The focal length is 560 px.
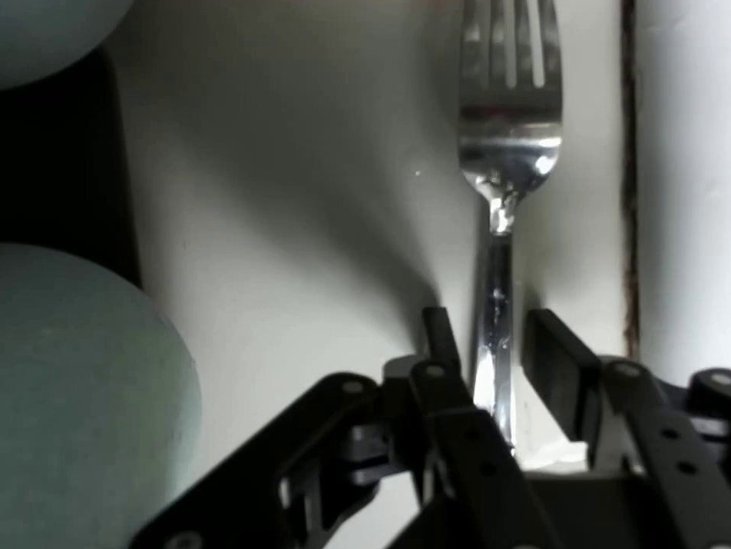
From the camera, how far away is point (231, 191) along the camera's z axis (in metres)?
0.17

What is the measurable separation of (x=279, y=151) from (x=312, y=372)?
0.07 metres

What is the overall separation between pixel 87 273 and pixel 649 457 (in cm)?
12.5

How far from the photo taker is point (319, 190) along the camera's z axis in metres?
0.16

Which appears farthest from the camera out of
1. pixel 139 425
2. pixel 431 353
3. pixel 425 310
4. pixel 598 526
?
pixel 425 310

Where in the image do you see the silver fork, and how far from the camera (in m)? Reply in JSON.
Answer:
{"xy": [504, 168], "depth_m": 0.147}

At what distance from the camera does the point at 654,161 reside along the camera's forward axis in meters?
0.15

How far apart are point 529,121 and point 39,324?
0.12 metres

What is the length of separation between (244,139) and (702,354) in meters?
0.14

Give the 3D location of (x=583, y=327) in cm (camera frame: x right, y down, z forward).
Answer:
(6.5, 1.6, 16.5)

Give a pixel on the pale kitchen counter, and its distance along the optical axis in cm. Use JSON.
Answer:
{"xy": [308, 227], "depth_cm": 16.5}

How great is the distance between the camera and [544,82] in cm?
14.0

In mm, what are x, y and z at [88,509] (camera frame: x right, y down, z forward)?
(-45, 38, 93)

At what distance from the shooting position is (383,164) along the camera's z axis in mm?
160

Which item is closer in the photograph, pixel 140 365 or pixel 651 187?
pixel 140 365

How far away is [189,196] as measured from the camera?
0.17 metres

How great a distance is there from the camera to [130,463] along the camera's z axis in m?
0.11

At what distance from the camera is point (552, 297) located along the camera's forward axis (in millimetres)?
164
